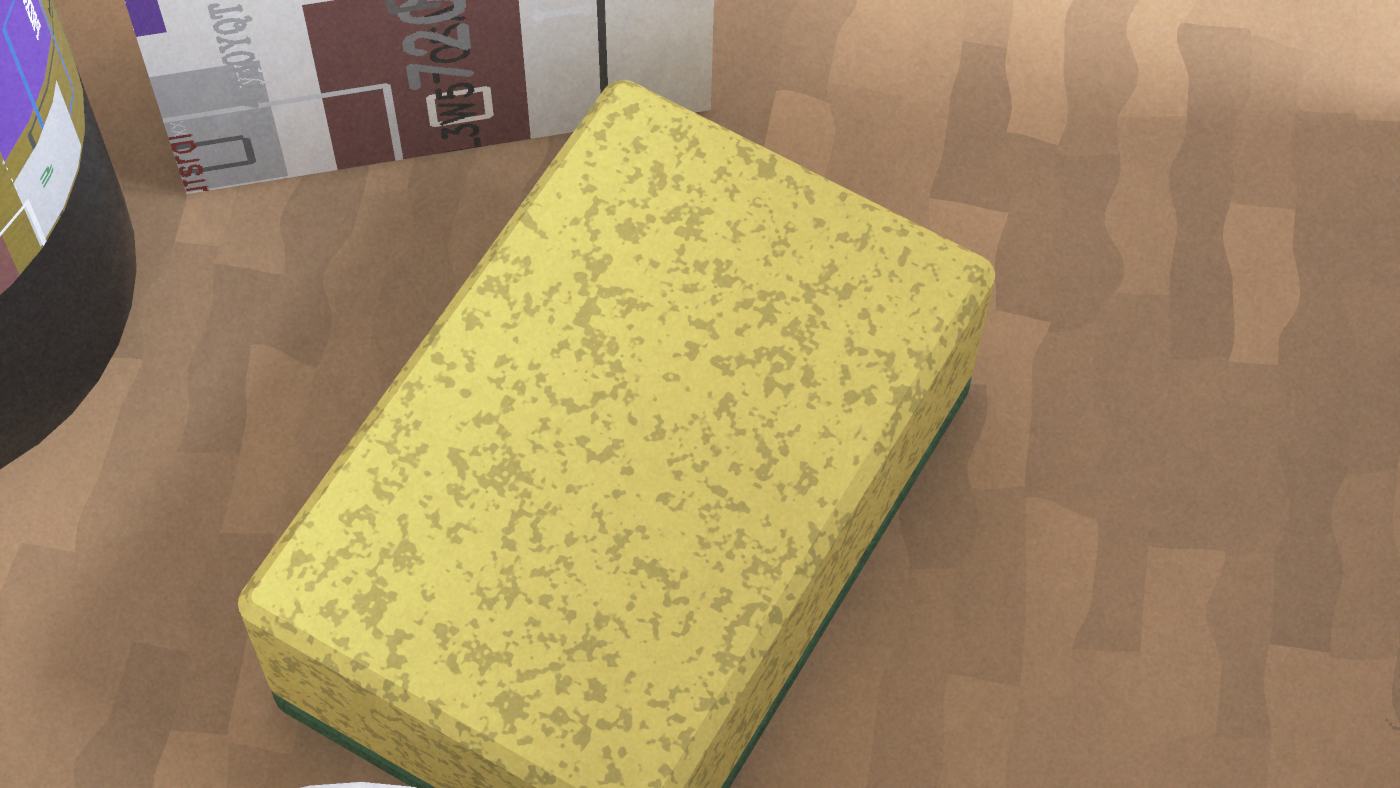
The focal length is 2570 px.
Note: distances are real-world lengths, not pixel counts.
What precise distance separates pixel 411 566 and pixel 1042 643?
3.76 inches

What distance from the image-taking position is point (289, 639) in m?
0.33

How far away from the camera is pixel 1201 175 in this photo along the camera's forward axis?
0.41 metres

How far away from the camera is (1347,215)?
1.328ft

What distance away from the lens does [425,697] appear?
0.33m

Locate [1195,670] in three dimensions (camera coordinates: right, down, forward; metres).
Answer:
(0.071, 0.040, 0.370)

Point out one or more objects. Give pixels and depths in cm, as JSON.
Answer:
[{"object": "sponge", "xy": [622, 469], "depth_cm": 34.2}]

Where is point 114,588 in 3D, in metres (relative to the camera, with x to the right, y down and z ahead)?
(-0.085, 0.028, 0.374)

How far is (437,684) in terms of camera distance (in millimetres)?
328

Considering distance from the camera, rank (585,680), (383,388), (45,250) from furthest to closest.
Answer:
1. (383,388)
2. (45,250)
3. (585,680)

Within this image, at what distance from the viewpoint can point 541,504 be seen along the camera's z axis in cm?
33.9

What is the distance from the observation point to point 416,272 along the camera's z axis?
39.8 centimetres

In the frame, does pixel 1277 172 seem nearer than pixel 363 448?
No

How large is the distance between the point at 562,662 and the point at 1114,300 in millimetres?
117

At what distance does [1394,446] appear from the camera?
0.39 meters

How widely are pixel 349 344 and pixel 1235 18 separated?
6.07 inches

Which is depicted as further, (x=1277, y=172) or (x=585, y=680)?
(x=1277, y=172)

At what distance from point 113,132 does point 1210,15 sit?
0.18 m
